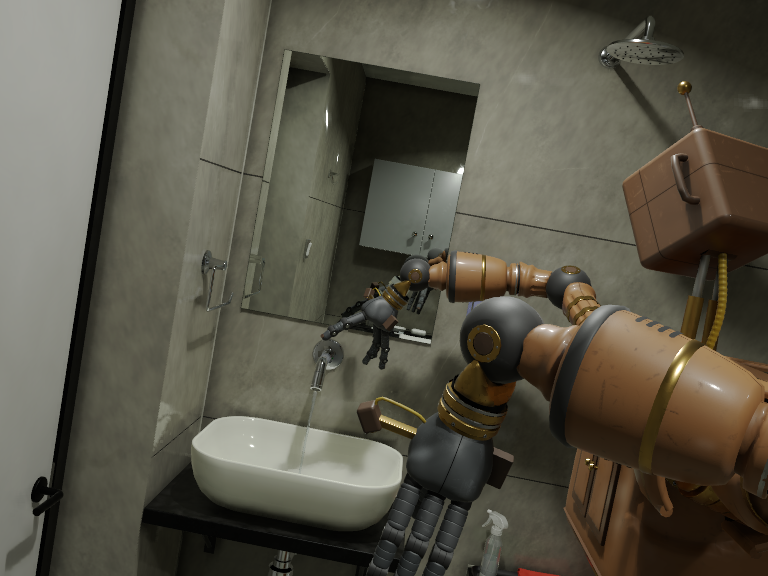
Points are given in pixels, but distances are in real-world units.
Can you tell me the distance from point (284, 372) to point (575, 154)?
93.0 centimetres

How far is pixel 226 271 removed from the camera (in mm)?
1894

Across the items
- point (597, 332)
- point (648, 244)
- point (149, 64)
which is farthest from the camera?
point (149, 64)

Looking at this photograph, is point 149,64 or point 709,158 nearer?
point 709,158

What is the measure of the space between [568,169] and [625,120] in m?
0.184

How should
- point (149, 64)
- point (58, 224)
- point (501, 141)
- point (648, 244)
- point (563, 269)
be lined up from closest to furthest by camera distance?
point (648, 244) < point (58, 224) < point (149, 64) < point (563, 269) < point (501, 141)

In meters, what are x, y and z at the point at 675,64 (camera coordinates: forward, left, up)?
(1.805, -0.721, 0.553)

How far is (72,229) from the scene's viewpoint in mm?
1423

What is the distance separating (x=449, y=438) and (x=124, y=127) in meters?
1.155

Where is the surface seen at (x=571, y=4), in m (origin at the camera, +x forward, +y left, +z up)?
(1.806, -0.464, 0.702)

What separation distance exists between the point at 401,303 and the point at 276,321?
39.6 cm

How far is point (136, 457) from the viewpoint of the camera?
1567mm

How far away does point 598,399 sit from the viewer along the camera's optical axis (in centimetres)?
53.5

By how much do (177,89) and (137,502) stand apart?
88.1 centimetres

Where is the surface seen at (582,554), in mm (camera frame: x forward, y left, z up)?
(1906, -519, -696)

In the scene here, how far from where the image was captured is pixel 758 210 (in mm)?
989

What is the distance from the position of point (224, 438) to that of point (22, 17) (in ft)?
3.556

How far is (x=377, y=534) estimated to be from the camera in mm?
1659

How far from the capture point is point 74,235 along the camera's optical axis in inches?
56.55

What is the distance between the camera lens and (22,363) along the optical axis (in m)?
1.328

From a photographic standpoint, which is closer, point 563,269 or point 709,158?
point 709,158

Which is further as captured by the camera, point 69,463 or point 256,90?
point 256,90

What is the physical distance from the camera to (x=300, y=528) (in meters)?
1.616
